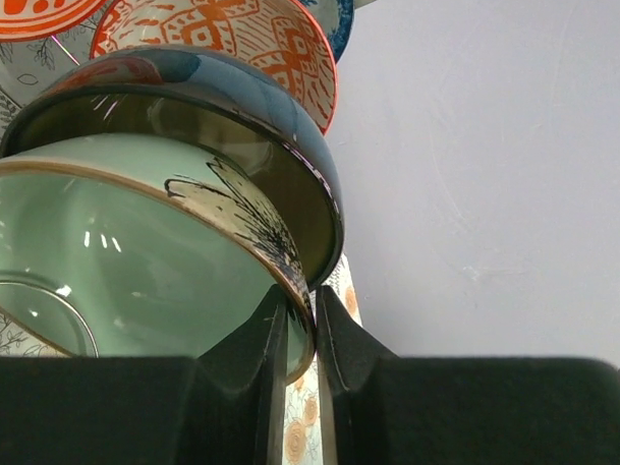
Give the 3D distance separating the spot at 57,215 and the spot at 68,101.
I'd say 5.4 cm.

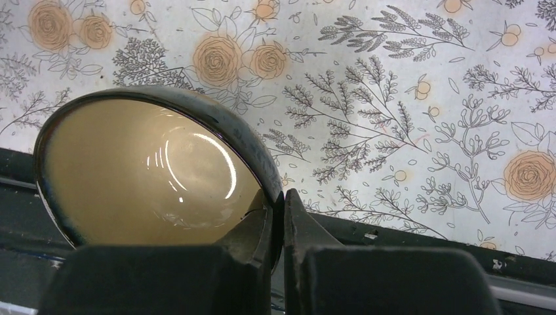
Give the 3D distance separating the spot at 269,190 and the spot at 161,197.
I'd say 8.9 cm.

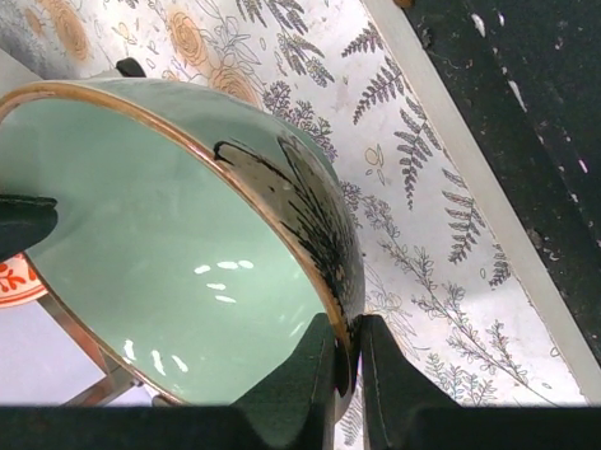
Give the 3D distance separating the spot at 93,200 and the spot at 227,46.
I'd say 12.0 cm.

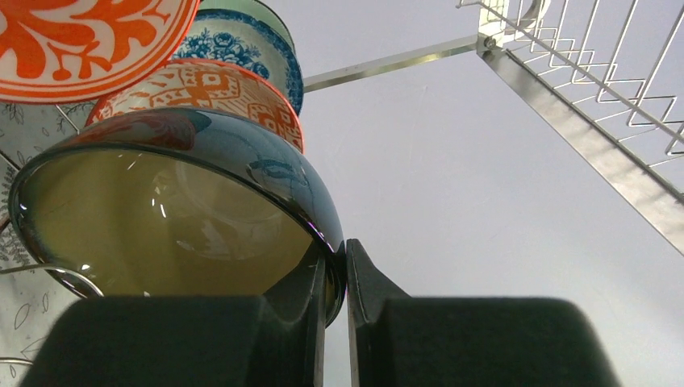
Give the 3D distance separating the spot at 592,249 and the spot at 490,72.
I'd say 35.7 cm.

